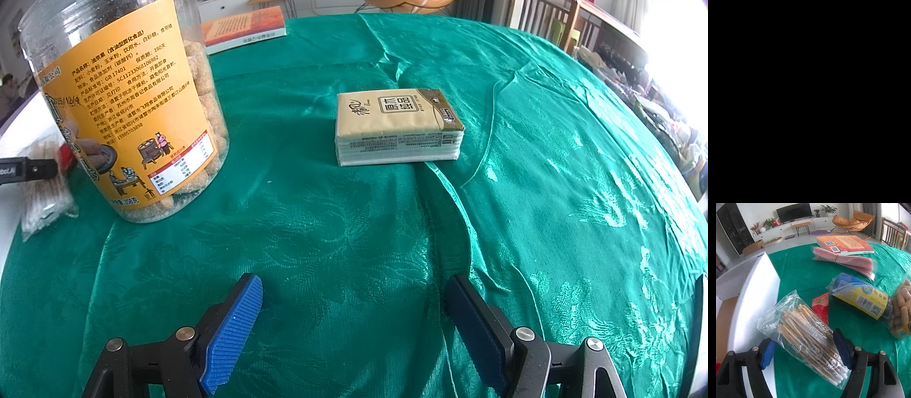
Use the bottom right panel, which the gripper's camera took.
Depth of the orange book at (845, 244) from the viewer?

The camera is 29cm from the orange book at (845, 244).

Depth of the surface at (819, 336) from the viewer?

The camera is 12cm from the surface at (819, 336).

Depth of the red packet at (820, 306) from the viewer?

The camera is 17cm from the red packet at (820, 306).

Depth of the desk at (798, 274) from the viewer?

The camera is 26cm from the desk at (798, 274).

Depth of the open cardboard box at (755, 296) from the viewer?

The camera is 13cm from the open cardboard box at (755, 296).

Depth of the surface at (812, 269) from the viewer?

The camera is 27cm from the surface at (812, 269).

